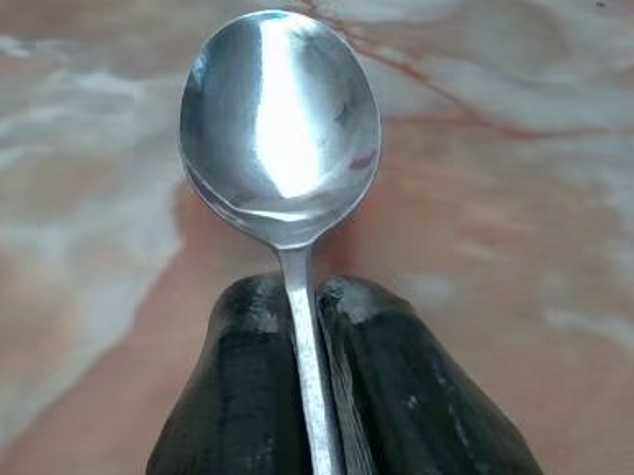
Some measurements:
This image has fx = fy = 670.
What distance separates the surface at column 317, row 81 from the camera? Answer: Roughly 130 mm from the viewpoint.
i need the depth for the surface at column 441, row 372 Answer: Close to 73 mm.
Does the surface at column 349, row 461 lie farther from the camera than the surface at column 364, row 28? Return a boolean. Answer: False
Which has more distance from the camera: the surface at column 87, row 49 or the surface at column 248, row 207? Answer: Probably the surface at column 87, row 49.
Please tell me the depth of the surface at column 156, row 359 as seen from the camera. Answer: I'd say 130 mm.
